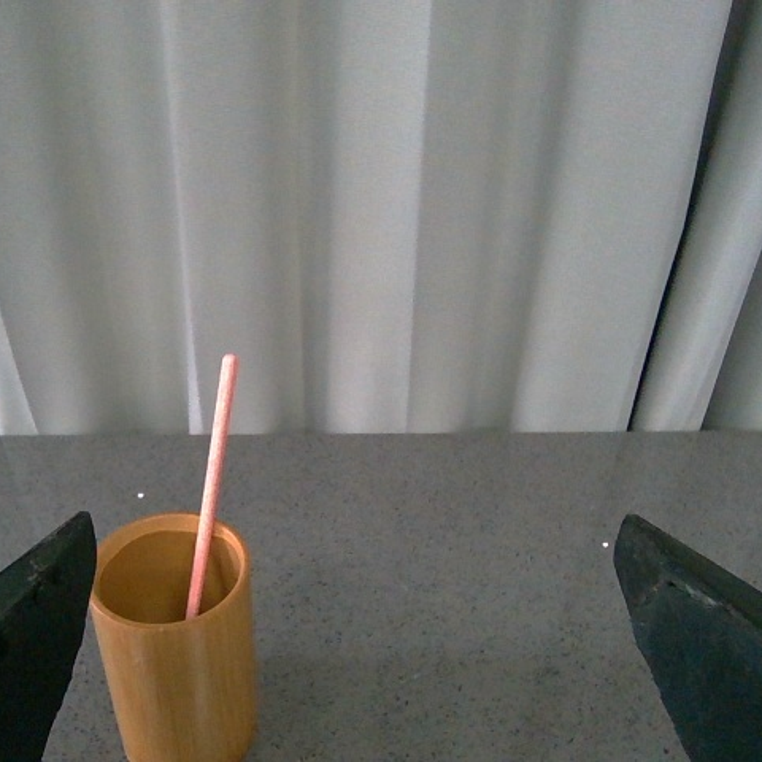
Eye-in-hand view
**Question:** In this image, is the holder at <175, 635> less than 100 mm from the tips of the fingers?
**Answer:** no

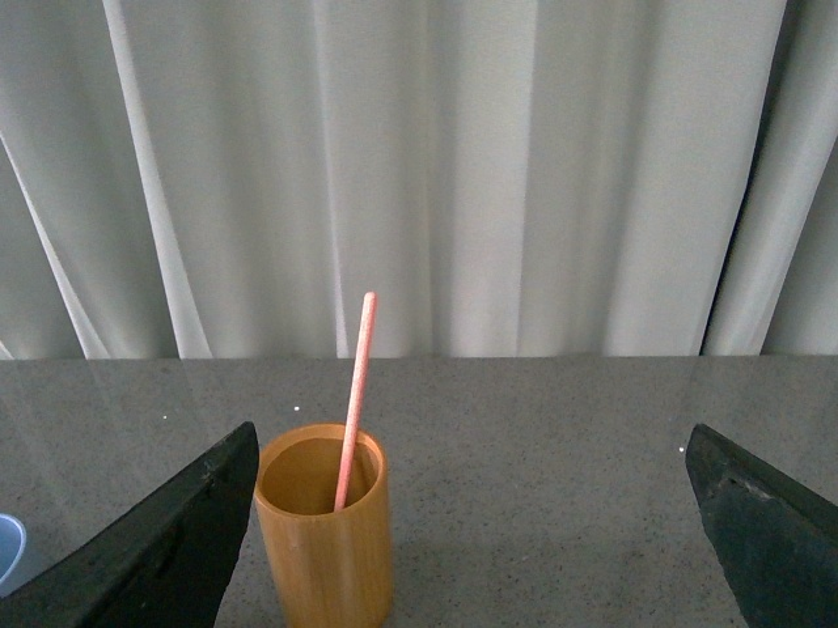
**Question:** In this image, is the holder at <324, 551> less than 300 mm from the tips of the fingers?
**Answer:** yes

